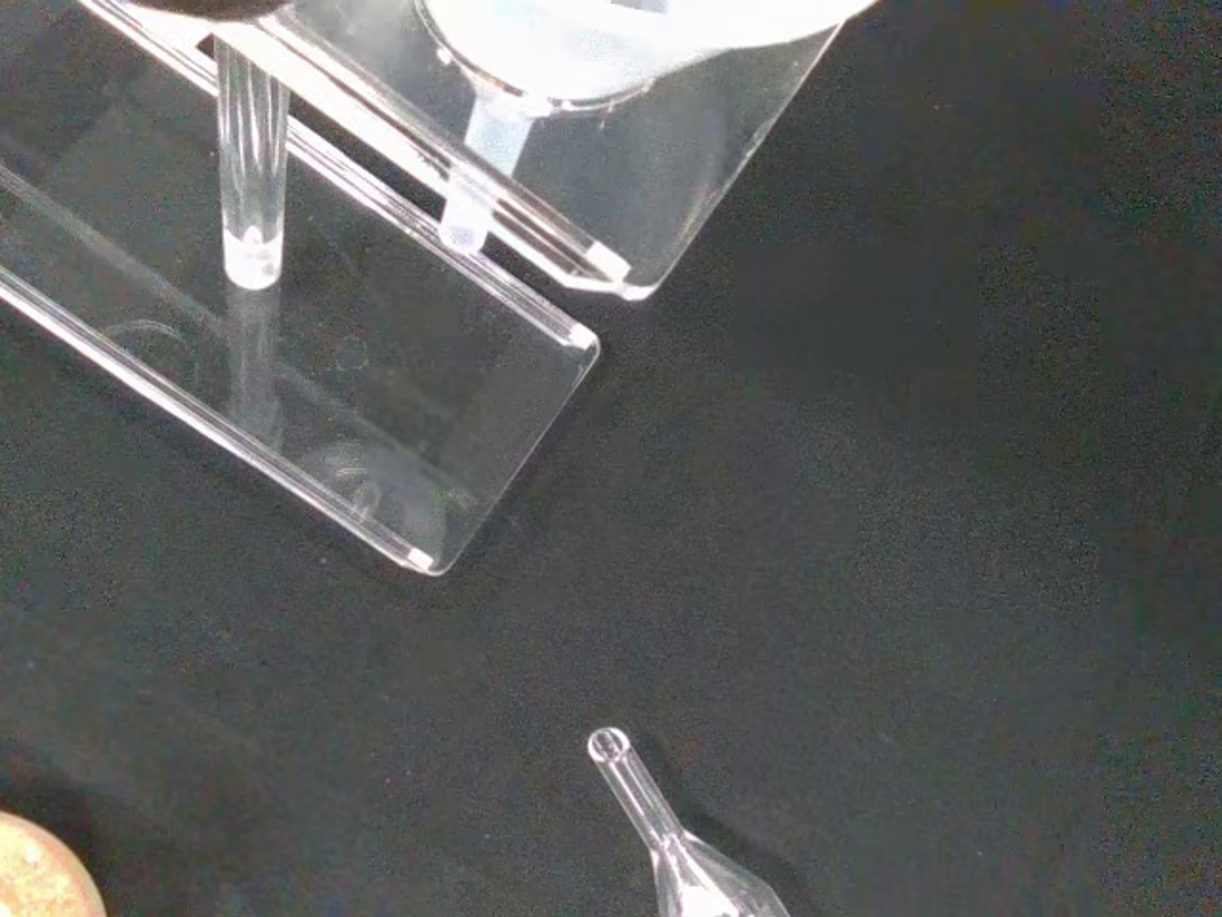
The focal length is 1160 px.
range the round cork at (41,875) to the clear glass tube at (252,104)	0.186 meters
